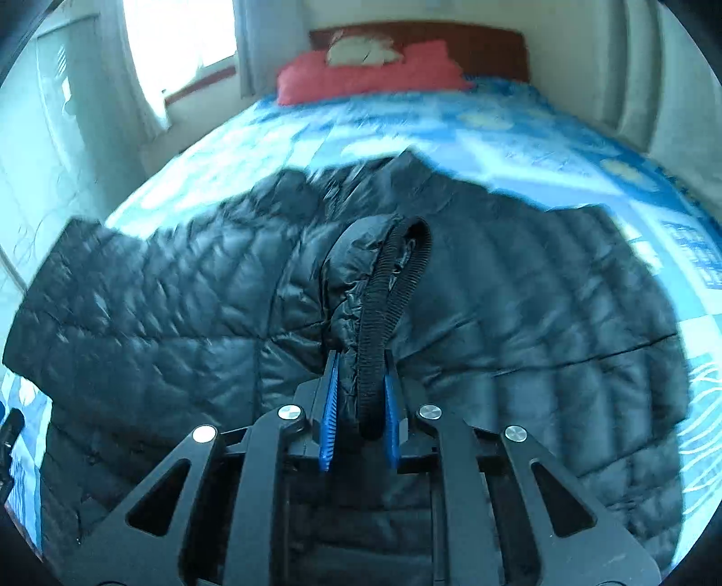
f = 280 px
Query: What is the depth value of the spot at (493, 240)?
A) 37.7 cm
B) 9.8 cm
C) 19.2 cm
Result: C
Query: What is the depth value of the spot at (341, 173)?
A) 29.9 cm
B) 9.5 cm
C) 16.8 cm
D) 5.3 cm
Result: A
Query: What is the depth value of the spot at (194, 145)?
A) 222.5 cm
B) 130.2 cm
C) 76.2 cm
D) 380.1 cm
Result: C
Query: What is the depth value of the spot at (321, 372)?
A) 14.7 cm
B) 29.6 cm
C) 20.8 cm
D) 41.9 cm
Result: A
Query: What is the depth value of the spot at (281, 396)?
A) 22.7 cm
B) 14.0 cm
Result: B
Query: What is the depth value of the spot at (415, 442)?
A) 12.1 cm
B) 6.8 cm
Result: B
